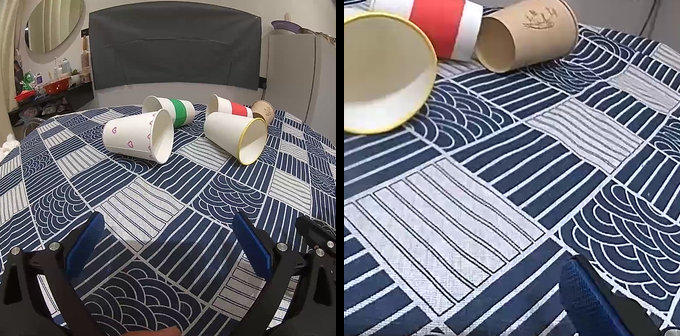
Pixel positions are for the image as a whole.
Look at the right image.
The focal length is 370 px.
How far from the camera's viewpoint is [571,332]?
5.63 inches

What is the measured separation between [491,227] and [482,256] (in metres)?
0.019

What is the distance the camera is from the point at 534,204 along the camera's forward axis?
0.197 metres

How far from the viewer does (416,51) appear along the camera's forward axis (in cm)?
20.3

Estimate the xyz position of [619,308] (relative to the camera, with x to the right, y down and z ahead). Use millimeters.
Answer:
(30, 36, 92)

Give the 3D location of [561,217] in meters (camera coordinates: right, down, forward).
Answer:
(0.027, 0.025, 0.196)

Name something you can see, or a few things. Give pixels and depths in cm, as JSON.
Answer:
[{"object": "brown cup", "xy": [527, 31], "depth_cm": 29.6}, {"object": "red-banded cup", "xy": [436, 19], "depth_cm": 27.7}, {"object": "yellow-rimmed white cup", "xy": [373, 80], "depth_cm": 20.4}]

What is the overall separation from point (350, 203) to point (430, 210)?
0.127 ft

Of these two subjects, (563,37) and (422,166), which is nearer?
(422,166)

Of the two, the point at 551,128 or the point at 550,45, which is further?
the point at 550,45

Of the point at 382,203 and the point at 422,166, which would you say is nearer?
the point at 382,203

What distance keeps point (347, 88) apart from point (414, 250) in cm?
10.7

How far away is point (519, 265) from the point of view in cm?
16.4

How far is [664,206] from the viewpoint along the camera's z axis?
0.225 m

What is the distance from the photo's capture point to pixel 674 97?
37.9 centimetres

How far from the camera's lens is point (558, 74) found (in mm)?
348

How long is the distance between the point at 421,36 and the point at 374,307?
0.471ft

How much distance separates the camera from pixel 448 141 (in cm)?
22.2
